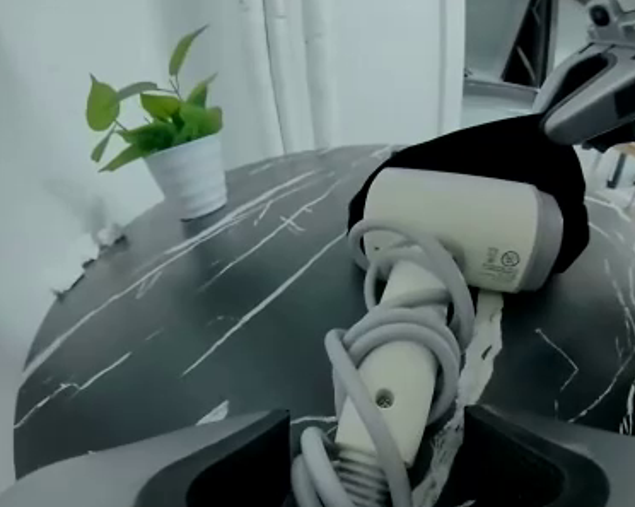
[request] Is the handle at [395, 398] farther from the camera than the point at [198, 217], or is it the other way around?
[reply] point at [198, 217]
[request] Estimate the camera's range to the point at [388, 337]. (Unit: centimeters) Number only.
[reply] 7.7
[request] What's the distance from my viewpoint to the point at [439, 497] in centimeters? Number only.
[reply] 6.4
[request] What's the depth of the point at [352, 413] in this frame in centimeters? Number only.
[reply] 7.2
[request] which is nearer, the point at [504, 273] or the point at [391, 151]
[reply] point at [504, 273]
